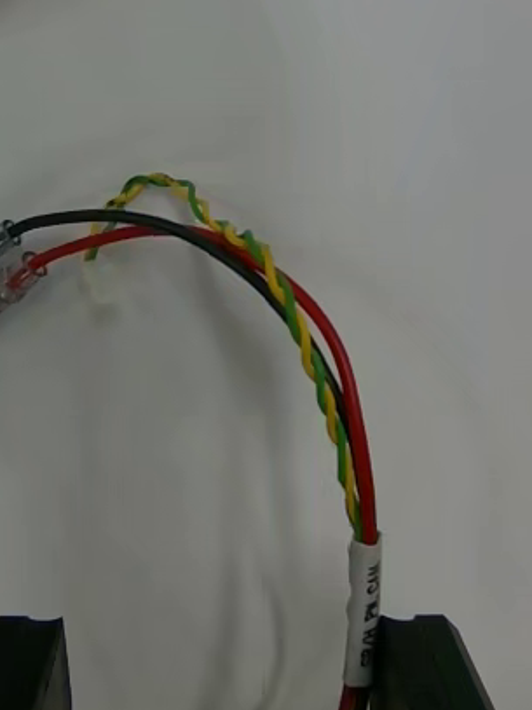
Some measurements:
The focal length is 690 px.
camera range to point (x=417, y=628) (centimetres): 10.0
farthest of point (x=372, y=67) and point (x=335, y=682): point (x=335, y=682)
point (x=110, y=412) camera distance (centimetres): 12.9
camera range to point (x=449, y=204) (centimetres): 12.1
